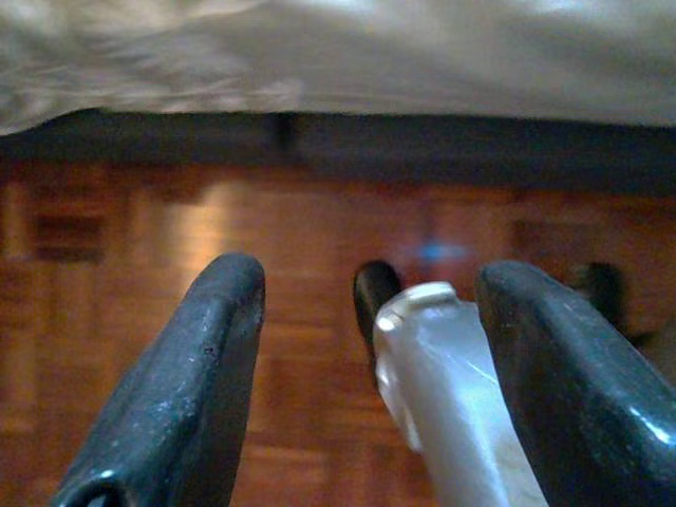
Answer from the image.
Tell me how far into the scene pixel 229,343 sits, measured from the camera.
I'd say 6.9cm.
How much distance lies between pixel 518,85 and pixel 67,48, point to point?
Close to 28.5cm.
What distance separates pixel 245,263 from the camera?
It's about 9.1cm away.
